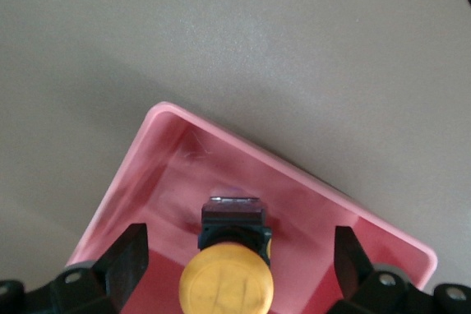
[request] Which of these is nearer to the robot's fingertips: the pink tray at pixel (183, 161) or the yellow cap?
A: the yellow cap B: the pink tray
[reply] A
